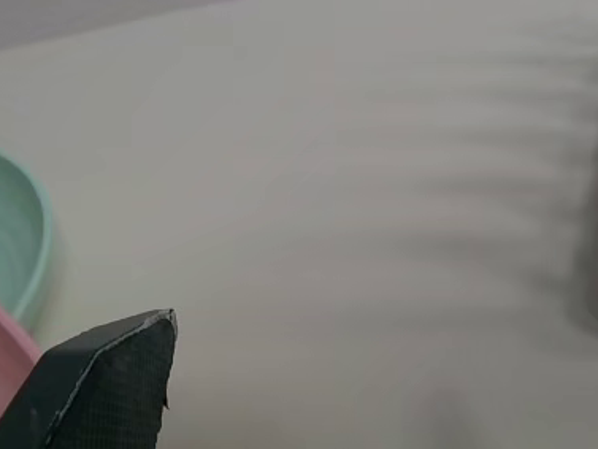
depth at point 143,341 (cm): 9.1
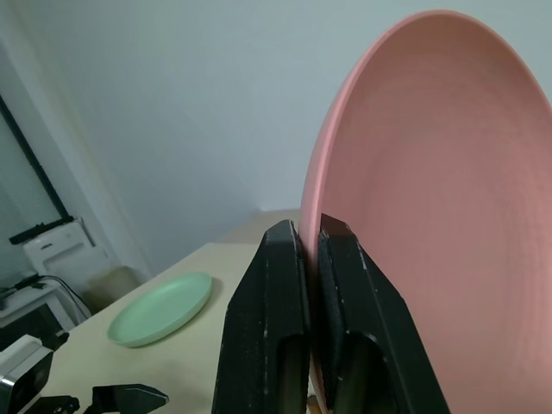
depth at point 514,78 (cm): 15.7
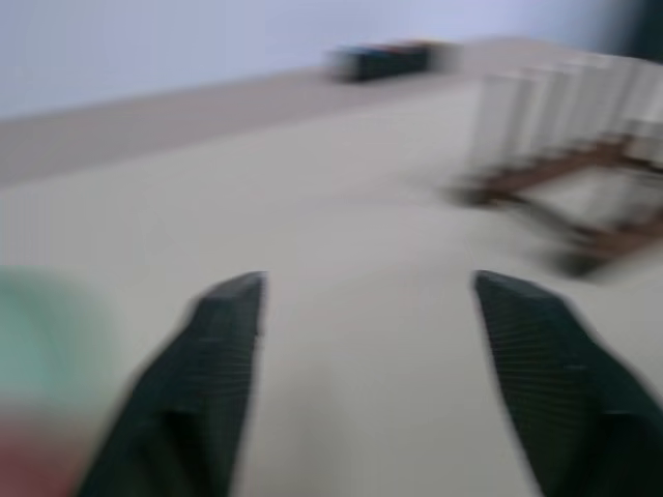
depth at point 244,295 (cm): 8.6
